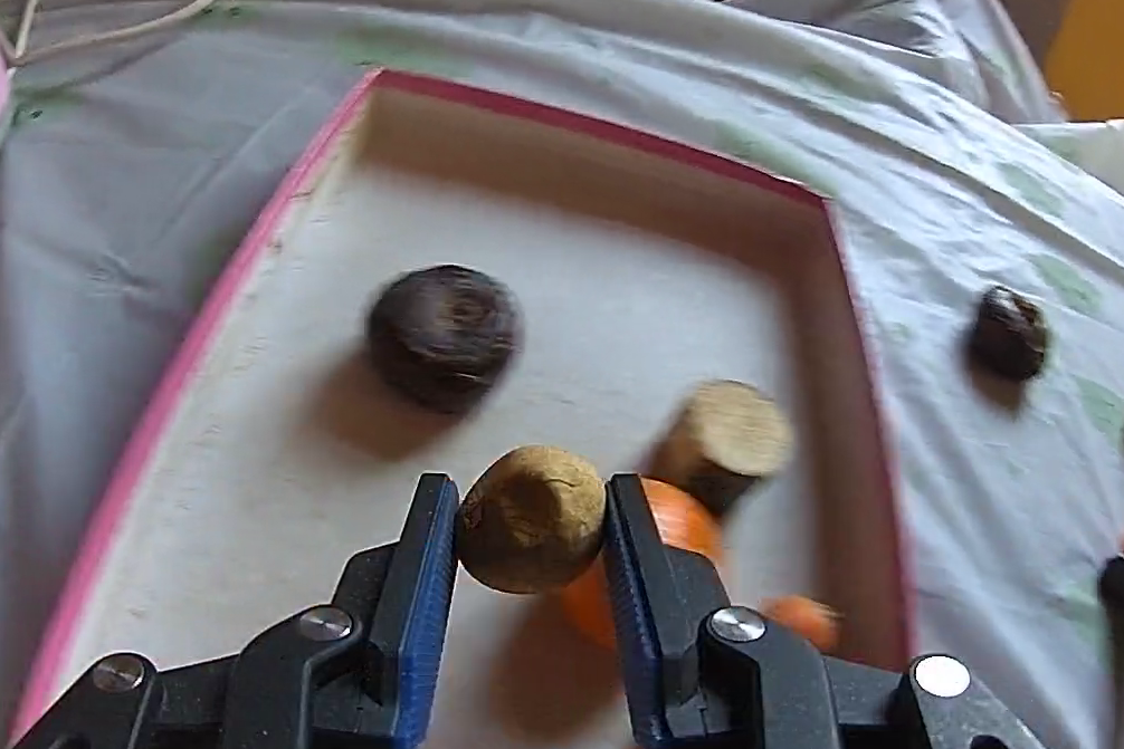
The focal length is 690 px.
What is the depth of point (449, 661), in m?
0.145
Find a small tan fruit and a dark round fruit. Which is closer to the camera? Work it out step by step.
Small tan fruit: at (531, 520), depth: about 10.7 cm
Dark round fruit: at (445, 341), depth: about 17.7 cm
Compare the depths: 10.7 < 17.7
Closer: small tan fruit
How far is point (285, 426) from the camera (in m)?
0.175
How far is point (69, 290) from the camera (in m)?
0.194
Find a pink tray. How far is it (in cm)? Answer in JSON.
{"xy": [274, 246], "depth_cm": 19.2}
